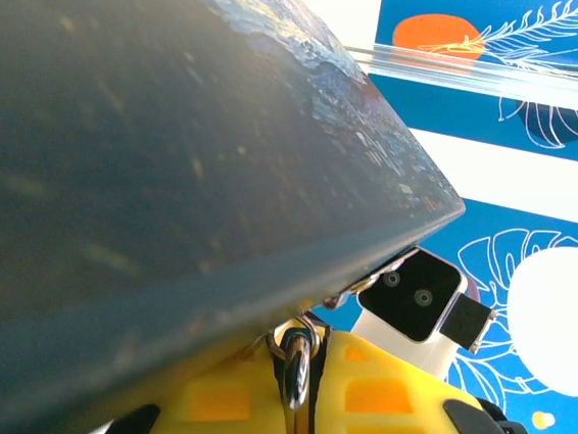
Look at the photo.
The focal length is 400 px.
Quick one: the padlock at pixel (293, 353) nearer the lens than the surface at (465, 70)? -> Yes.
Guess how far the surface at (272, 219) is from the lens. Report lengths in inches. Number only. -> 2.5
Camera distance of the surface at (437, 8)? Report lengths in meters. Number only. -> 0.625
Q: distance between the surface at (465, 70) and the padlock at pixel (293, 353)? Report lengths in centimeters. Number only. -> 80.0
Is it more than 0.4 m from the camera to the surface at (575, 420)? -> Yes.
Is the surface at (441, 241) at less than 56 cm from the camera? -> No.
